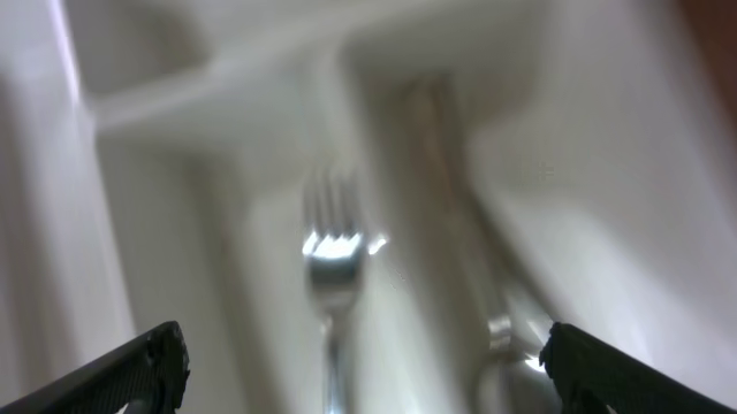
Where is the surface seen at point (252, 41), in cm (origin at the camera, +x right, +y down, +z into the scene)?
(-6.3, -9.1, 20.7)

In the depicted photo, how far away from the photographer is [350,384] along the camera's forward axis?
175mm

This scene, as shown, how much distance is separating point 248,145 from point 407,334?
11.8 cm

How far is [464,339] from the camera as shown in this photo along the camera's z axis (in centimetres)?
17.2

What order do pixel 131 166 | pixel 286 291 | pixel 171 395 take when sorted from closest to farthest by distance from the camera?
1. pixel 171 395
2. pixel 131 166
3. pixel 286 291

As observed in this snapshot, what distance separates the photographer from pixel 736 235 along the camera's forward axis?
150 millimetres

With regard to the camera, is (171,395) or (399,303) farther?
(399,303)

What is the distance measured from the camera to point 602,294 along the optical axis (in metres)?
0.171

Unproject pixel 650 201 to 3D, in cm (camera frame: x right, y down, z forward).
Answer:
(12.5, -0.2, 16.2)

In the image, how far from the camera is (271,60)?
151 mm

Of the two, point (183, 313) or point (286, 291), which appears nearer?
point (183, 313)

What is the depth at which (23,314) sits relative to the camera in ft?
0.607

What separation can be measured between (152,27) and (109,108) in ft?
0.220

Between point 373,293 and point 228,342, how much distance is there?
0.074 m

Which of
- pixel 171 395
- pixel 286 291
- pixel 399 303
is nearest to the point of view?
pixel 171 395

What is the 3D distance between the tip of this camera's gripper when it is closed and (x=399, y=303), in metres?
0.042

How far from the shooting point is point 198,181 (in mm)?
190

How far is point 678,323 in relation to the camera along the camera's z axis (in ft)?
0.496

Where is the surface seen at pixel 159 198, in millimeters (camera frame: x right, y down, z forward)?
(-94, -3, 170)

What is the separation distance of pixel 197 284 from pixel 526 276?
15.6 cm

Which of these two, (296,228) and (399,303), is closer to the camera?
(399,303)

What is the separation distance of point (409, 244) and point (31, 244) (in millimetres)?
198

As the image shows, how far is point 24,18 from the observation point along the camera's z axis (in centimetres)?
20.8

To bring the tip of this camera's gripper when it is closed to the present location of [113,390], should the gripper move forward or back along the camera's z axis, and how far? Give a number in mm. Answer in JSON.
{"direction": "back", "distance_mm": 26}

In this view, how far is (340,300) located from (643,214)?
142mm

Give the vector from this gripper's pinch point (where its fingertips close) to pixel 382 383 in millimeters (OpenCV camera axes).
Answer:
(8, 49, 80)

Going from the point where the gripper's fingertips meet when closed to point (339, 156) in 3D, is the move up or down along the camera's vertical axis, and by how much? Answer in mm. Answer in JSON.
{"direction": "up", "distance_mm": 59}
